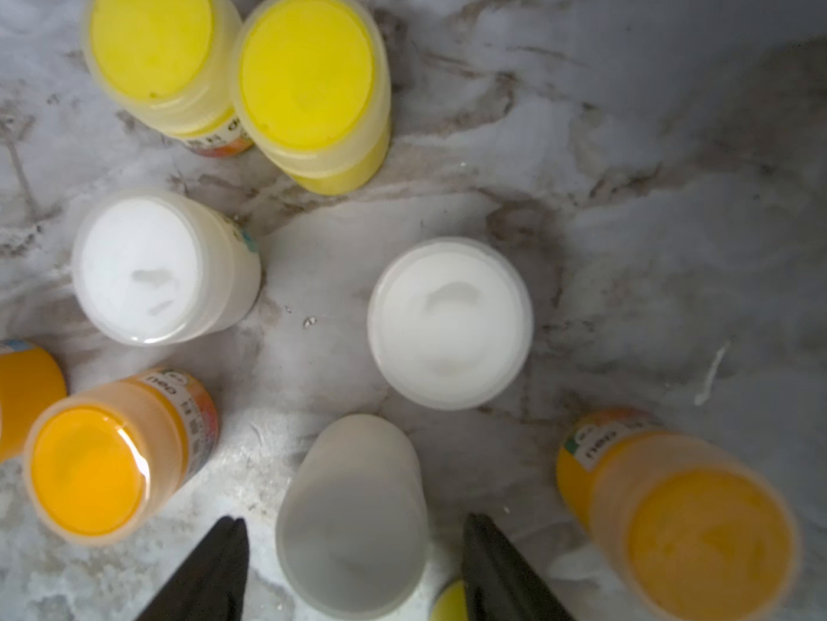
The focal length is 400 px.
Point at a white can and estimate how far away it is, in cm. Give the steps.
Pixel: (352, 484)
Edge pixels: (275, 524), (427, 512)
Apparent span = √((427 − 275)² + (524 − 512)²) = 152 px
Real span ≈ 3.4 cm
Distance from the camera = focal length × real span / apparent span = 400 × 3.4 / 152 = 8.9 cm
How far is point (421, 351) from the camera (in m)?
0.082
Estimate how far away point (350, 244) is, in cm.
11.6
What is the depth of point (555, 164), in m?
0.109
